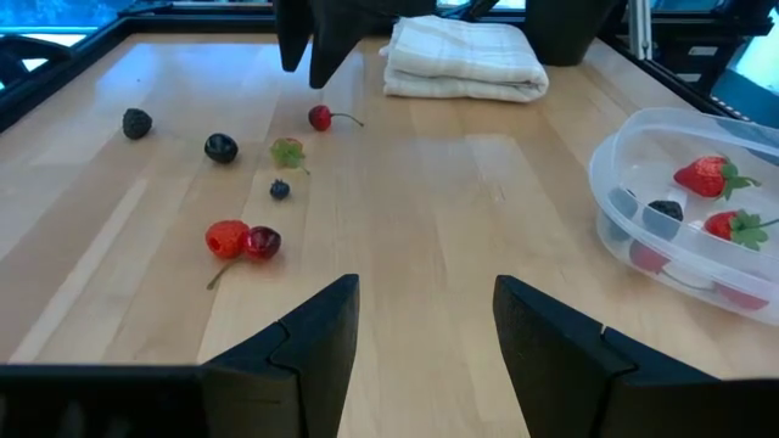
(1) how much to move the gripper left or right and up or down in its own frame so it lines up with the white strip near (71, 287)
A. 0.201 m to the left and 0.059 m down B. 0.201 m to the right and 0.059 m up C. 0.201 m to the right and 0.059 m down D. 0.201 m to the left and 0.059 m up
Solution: A. 0.201 m to the left and 0.059 m down
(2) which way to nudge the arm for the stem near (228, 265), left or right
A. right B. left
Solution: B. left
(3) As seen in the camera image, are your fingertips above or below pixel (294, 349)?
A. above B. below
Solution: A. above
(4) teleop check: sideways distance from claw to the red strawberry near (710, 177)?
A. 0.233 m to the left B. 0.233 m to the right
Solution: B. 0.233 m to the right
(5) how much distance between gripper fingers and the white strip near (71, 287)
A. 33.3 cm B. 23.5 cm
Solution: B. 23.5 cm
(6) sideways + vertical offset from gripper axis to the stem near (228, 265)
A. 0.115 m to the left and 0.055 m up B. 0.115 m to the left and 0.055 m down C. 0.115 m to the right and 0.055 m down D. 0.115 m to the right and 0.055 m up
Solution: B. 0.115 m to the left and 0.055 m down
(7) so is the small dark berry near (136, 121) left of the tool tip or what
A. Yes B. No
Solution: A. Yes
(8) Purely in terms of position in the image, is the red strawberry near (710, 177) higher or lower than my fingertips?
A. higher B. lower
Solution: A. higher
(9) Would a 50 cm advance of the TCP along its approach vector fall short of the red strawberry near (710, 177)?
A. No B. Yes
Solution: A. No
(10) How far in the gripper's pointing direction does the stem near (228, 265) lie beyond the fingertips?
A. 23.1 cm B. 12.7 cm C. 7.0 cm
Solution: B. 12.7 cm
